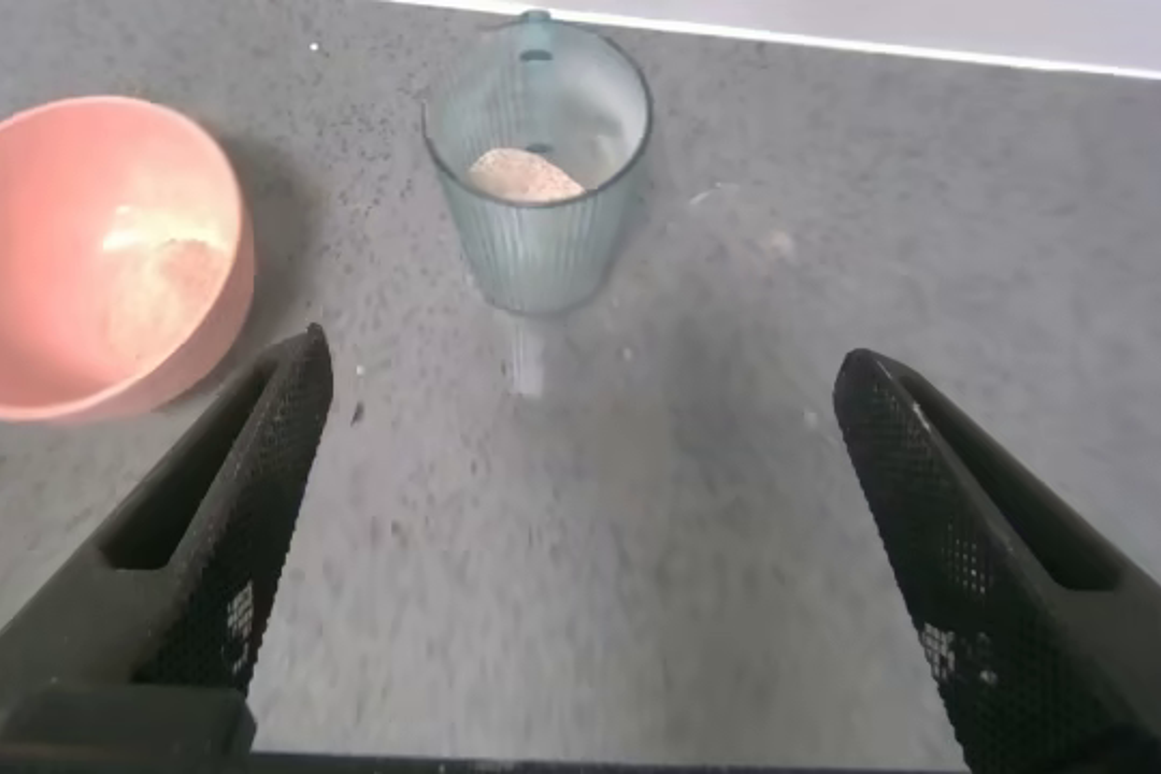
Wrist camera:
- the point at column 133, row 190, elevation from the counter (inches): 1.5
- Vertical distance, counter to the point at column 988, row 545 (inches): 9.1
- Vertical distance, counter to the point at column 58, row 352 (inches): 0.8
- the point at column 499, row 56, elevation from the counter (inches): 3.8
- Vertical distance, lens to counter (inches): 12.4
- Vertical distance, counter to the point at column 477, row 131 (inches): 3.1
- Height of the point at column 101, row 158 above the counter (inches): 2.2
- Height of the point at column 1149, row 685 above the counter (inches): 9.6
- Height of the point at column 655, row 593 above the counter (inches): 0.0
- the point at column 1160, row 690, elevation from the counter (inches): 9.6
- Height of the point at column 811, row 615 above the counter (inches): 0.0
